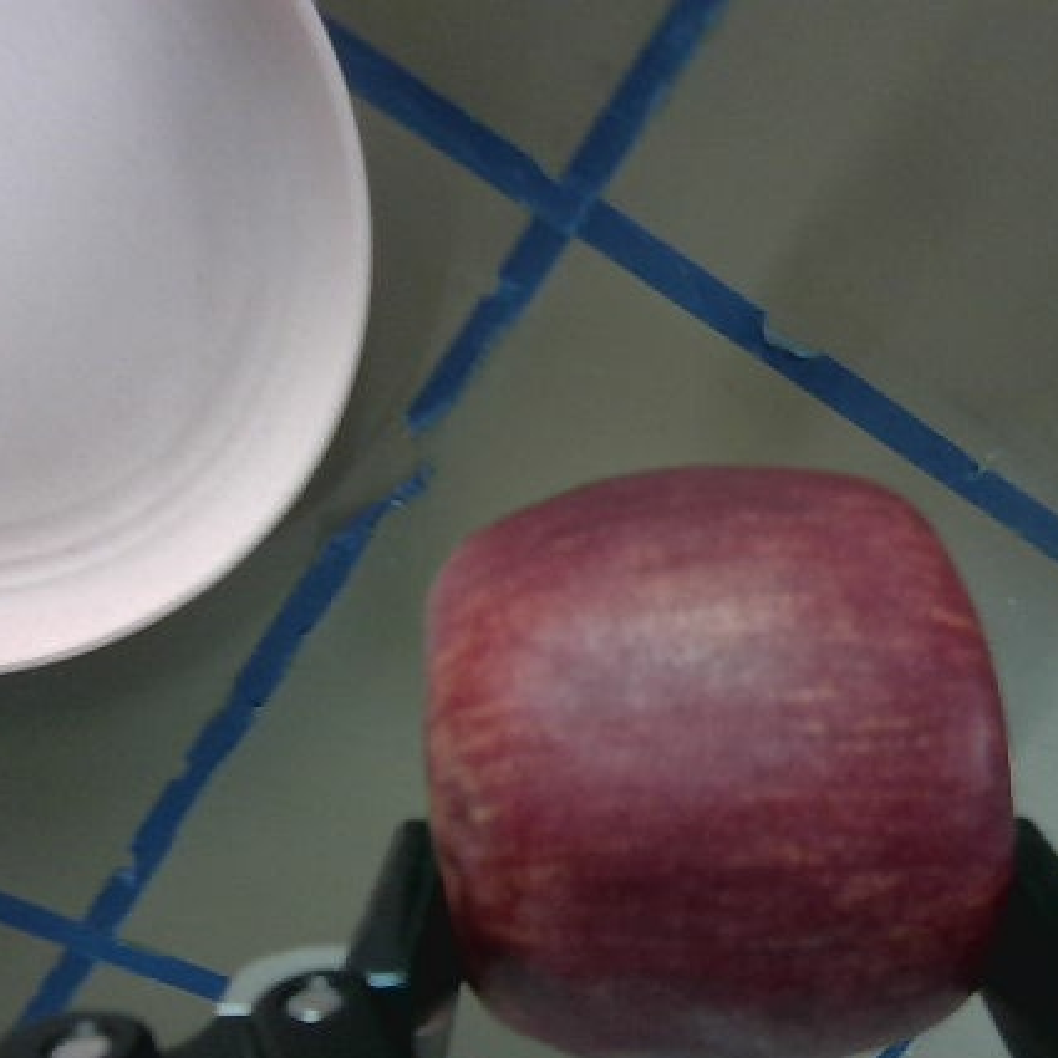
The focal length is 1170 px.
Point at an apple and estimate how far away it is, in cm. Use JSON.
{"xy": [723, 810], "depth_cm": 12.0}
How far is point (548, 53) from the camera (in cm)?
24.9
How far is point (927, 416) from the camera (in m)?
0.294
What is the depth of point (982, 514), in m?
0.308
